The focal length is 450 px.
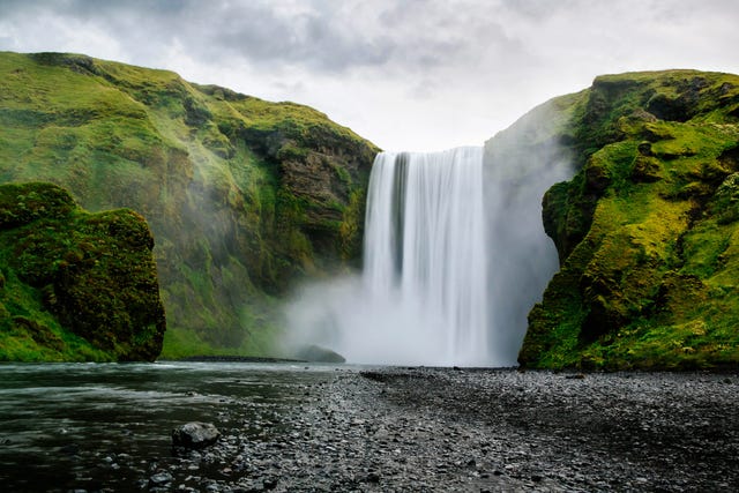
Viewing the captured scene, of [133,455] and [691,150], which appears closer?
[133,455]

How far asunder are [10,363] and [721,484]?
3618 cm

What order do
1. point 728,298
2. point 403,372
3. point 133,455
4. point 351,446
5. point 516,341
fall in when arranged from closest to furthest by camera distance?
point 133,455 < point 351,446 < point 728,298 < point 403,372 < point 516,341

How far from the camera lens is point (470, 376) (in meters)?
28.8

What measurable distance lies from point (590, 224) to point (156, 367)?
4338 centimetres

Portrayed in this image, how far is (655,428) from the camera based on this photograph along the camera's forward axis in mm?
10594

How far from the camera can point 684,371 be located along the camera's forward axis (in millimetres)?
25047

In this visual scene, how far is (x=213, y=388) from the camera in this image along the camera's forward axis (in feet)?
65.4

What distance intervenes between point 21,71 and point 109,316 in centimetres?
6766

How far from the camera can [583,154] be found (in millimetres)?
66250

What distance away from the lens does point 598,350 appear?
32812 millimetres

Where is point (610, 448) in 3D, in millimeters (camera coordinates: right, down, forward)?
(4852, 4072, 9039)

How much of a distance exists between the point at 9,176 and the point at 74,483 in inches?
2574

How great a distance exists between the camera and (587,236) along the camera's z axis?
42938mm

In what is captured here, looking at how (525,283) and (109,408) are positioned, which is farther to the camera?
(525,283)

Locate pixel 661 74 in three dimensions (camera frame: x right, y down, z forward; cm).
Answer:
(4453, -2628, 6850)

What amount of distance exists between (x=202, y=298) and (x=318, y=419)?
64021 mm

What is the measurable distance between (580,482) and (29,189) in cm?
5034

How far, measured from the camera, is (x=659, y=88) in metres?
64.4

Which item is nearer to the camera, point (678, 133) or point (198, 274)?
point (678, 133)

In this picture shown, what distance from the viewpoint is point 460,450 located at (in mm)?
8898

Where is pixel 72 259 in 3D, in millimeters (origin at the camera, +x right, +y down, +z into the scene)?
(-25667, 1096, 38719)

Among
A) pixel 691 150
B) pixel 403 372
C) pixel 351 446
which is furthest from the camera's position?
pixel 691 150
